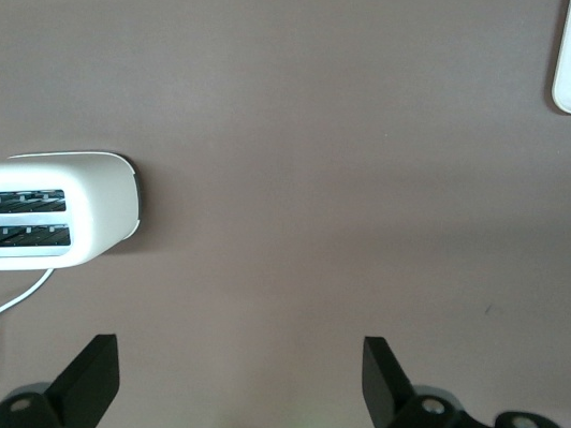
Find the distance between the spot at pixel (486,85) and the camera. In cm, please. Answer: About 59.3 cm from the camera.
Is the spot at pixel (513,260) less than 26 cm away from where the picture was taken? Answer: No.
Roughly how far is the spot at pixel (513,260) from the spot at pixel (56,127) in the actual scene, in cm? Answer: Roughly 72.1 cm in a straight line.
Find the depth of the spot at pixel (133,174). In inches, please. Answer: Approximately 24.1 in.
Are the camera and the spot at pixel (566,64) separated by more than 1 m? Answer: No.
